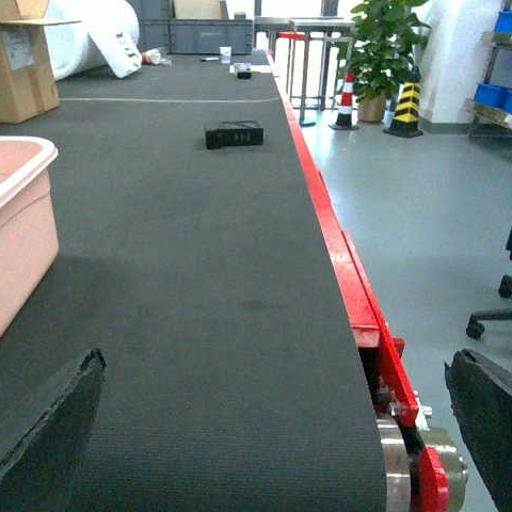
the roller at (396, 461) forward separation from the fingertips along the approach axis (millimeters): 137
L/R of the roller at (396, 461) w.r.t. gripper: right
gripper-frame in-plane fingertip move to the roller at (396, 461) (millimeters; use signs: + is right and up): [117, -233]
